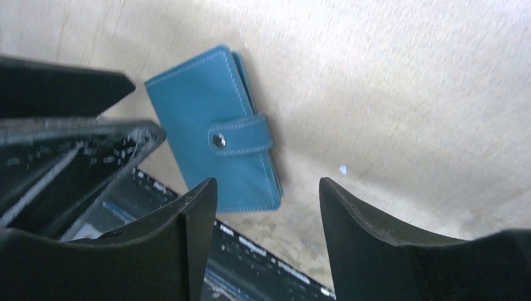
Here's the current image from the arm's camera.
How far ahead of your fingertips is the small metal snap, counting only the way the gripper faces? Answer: In the gripper's forward direction, the gap from the tips to the small metal snap measures 35 millimetres.
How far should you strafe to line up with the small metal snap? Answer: The side-to-side move that centers the gripper on the small metal snap is 32 millimetres to the left.
